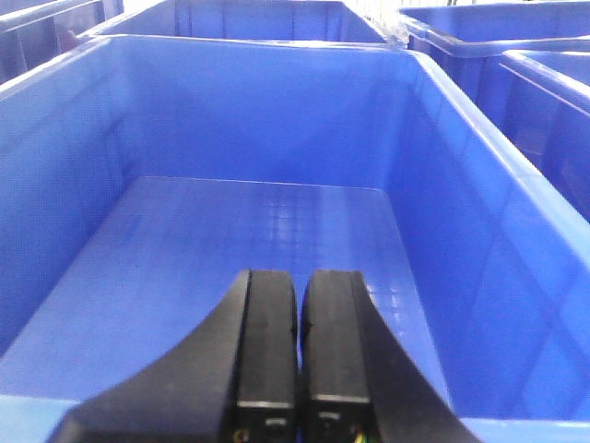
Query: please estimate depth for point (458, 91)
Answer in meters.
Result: The camera is 0.351m from point (458, 91).
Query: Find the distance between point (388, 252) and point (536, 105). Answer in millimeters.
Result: My estimate is 207mm.
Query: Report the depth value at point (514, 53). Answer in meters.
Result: 0.519m or so.
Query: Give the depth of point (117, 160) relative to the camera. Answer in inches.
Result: Close to 18.6in.
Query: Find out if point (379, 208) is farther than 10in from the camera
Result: Yes
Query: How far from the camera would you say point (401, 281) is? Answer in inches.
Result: The depth is 15.3in.
